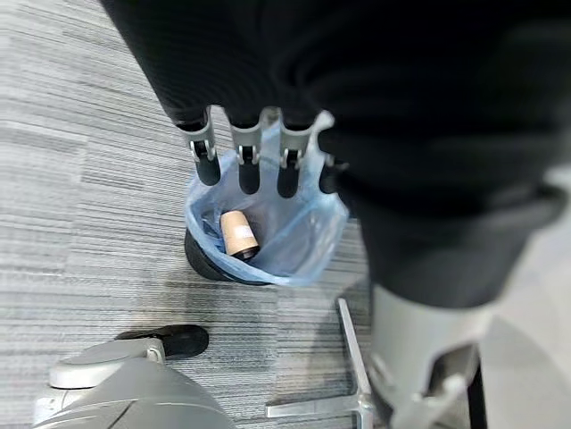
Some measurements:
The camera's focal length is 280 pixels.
Can you tell me which is farther away, the spot at 316,339 or the spot at 16,241?
the spot at 316,339
Please report the distance between the lens and the spot at 27,71. Give it in cm.
52.5 cm
am i right that the spot at 151,120 is further from camera than the spot at 376,241
yes
what depth is the spot at 354,254 at
Give it in cm.
73.4 cm
